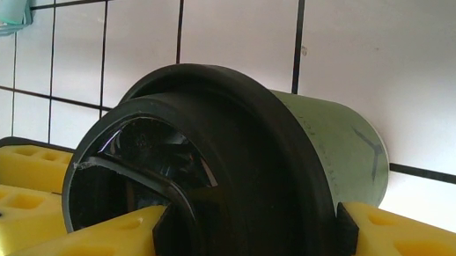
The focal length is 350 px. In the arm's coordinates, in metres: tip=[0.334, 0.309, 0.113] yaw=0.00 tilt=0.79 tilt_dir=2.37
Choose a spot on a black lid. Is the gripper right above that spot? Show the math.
Black lid: pixel (256, 180)
Spot straight below the gripper: (254, 223)
Gap right in the image ≈ 0.009 m
Gap up in the image ≈ 0.015 m
Image right, in the arm's axes = (cos(yaw), sin(yaw)) = (cos(0.00), sin(0.00)) = (1.000, 0.000)
Image up, in the arm's axes = (-sin(yaw), cos(yaw)) = (0.000, 1.000)
Move = gap right × image right + gap up × image up = 0.009 × (1.000, 0.000) + 0.015 × (0.000, 1.000) = (0.009, 0.015) m
Goal = tip + move = (0.334, 0.309) + (0.009, 0.015) = (0.343, 0.324) m
Distance to move = √(0.009² + 0.015²) = 0.017 m
Lined up (within 0.02 m)? 0.017 < 0.02, so yes
